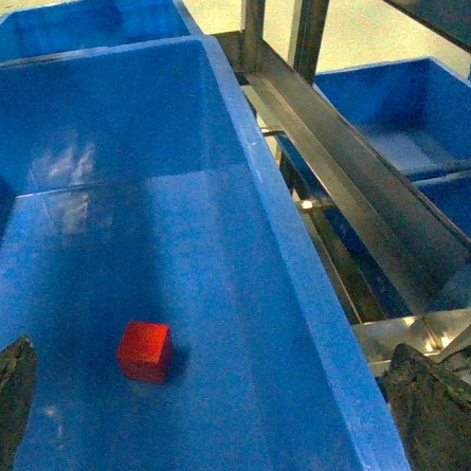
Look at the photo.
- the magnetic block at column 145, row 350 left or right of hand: left
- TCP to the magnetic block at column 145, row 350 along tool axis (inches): 7
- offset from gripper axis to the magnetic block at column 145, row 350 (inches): left: 1, then down: 6
